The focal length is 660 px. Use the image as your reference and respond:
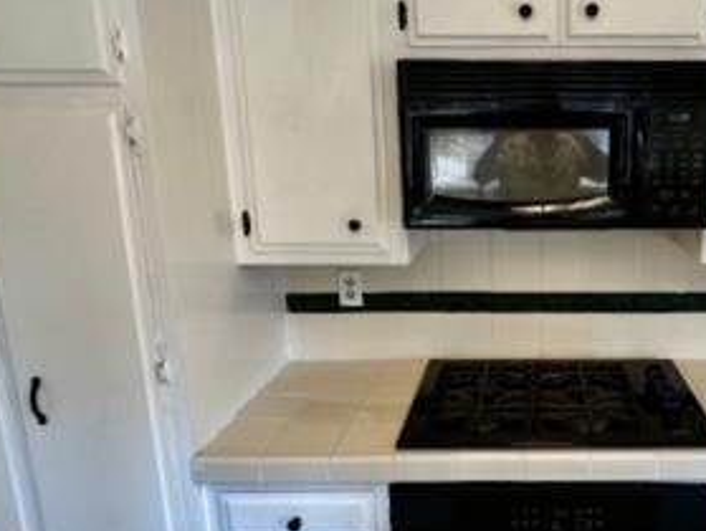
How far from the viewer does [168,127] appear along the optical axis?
5.22 ft

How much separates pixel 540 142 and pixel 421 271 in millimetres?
659

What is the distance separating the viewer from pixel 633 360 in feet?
6.34

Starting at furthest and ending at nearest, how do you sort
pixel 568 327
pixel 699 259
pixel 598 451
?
pixel 568 327 → pixel 699 259 → pixel 598 451

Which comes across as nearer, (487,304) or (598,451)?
(598,451)

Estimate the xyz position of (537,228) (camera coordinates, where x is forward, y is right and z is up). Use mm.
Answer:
(1580, 463, 91)

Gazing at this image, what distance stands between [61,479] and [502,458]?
3.26 feet

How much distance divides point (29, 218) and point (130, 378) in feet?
1.26

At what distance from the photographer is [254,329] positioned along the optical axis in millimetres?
2006

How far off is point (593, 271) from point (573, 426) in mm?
588

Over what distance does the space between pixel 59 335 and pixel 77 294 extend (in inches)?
4.1

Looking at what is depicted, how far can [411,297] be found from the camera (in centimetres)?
212

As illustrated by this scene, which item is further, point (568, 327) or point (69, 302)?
point (568, 327)

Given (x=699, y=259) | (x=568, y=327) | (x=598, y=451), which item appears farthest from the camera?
(x=568, y=327)

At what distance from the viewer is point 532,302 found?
203 cm

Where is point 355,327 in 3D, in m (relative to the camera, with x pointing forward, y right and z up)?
(2.19, 0.04, -0.20)

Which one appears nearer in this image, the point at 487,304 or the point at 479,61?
the point at 479,61

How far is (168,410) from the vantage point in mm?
1638

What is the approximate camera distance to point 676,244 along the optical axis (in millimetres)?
1847

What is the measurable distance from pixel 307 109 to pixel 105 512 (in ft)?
3.46

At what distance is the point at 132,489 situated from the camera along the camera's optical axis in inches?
66.2

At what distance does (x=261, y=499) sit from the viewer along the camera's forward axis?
1664mm

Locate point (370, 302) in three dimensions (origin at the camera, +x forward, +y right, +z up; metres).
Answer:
(2.16, 0.08, -0.12)
